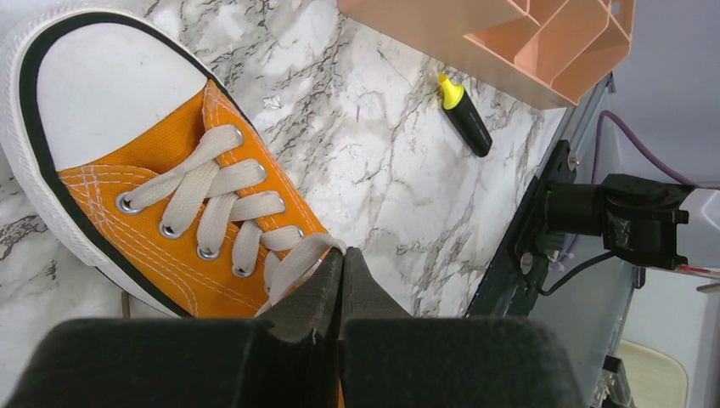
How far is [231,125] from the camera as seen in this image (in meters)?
0.151

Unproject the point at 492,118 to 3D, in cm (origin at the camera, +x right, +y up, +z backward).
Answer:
(13.3, 9.3, -38.0)

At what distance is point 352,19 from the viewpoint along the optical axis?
0.248 m

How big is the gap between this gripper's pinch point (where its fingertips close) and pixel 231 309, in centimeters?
6.1

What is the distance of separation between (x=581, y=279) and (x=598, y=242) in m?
0.092

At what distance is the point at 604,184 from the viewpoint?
16.02 inches

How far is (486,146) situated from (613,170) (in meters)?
0.467

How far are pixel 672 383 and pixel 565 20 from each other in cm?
221.3

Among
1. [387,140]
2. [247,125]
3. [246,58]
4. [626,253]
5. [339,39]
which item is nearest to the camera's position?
[247,125]

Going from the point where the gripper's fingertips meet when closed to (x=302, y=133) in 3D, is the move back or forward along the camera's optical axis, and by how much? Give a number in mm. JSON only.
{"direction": "forward", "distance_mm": 79}

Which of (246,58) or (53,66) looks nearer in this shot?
(53,66)

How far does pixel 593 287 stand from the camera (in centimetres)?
64.4

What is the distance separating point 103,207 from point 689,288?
2.712 m

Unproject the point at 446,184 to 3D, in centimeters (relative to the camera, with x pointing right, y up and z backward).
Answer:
(7.5, 2.1, -33.3)

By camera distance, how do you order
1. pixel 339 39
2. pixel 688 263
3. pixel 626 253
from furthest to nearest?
1. pixel 626 253
2. pixel 688 263
3. pixel 339 39

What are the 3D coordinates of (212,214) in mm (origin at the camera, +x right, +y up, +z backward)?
(-60, -3, -146)

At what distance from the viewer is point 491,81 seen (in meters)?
0.356

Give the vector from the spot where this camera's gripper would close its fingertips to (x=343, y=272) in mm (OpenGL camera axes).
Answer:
(1, -1, 33)

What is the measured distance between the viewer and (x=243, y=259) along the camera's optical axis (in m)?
0.156

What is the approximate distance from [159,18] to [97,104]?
73 mm

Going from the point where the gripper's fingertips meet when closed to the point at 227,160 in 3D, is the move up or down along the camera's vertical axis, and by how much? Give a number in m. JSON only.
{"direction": "up", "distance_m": 0.038}

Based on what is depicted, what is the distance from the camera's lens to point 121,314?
0.169 m

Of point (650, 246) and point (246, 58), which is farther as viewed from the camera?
point (650, 246)

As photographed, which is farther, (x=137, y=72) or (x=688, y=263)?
(x=688, y=263)

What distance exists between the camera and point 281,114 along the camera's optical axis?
8.55 inches

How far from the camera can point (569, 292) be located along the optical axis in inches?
22.15

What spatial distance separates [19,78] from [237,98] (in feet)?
0.314
